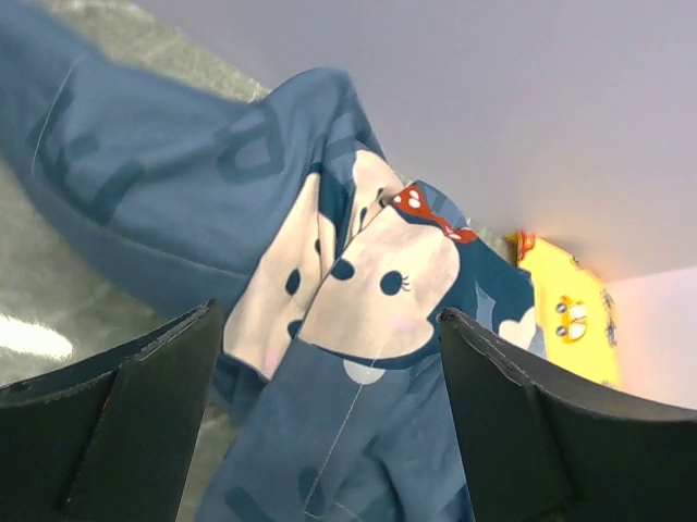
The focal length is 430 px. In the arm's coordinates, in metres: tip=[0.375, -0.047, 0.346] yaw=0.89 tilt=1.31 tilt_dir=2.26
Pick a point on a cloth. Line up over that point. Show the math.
Cloth: pixel (267, 207)
Where the gripper would land: (238, 343)
Gap right in the image ≈ 0.007 m
Gap up in the image ≈ 0.075 m
Image right, in the arm's axes = (cos(yaw), sin(yaw)) = (cos(0.89), sin(0.89)) = (0.629, 0.777)
Image up, in the arm's axes = (-sin(yaw), cos(yaw)) = (-0.777, 0.629)
Move = gap right · image right + gap up · image up = 0.007 · (0.629, 0.777) + 0.075 · (-0.777, 0.629) = (-0.054, 0.053) m
Target = tip + move = (0.375, -0.047) + (-0.054, 0.053) = (0.321, 0.006) m
Distance to move = √((-0.054)² + 0.053²) = 0.076 m
Lined up to begin with (within 0.02 m)? 0.076 ≥ 0.02, so no
